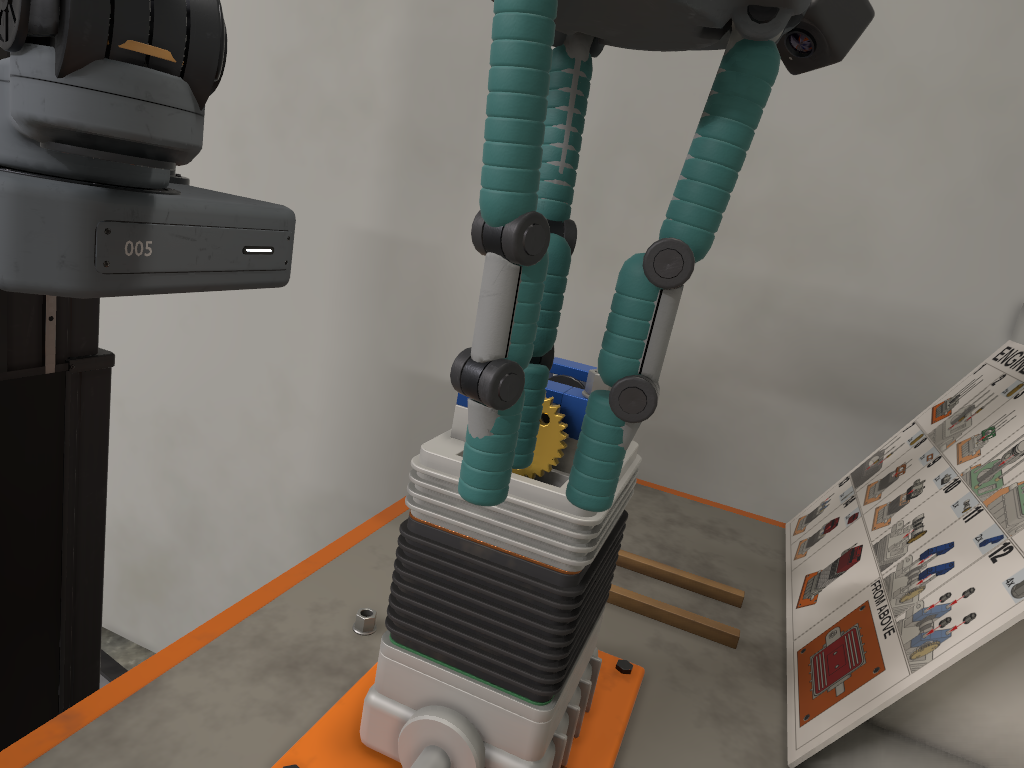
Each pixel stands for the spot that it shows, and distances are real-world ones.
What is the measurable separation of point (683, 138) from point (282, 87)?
0.696 metres

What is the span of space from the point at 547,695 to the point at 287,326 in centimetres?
106.9

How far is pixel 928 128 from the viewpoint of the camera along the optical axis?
867 mm

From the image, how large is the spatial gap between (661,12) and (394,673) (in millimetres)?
323

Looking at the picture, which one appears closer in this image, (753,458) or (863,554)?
(863,554)

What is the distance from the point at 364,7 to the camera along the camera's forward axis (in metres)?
1.114

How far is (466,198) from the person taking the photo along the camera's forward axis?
1106 mm

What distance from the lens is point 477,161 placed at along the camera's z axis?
108.9 cm

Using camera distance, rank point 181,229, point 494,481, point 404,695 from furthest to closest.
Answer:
point 181,229
point 404,695
point 494,481

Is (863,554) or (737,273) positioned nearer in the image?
(863,554)

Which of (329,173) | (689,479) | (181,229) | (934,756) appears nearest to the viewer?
(934,756)

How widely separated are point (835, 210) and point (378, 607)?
777 millimetres

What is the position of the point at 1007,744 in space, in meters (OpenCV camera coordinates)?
(0.327, 0.238, 0.455)

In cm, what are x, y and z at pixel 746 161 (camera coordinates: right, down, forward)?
(32.2, -30.6, 94.9)

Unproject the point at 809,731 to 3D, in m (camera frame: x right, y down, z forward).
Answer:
(0.188, 0.220, 0.436)

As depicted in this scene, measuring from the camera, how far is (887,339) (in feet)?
3.029

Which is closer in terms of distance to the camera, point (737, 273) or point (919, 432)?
point (919, 432)

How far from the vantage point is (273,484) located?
1.351 meters

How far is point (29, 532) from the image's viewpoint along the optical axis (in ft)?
2.395

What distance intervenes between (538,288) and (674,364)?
86.7 cm

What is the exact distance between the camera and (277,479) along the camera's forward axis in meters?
1.345

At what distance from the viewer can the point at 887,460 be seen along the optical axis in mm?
708

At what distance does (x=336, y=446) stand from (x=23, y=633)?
58.8 centimetres
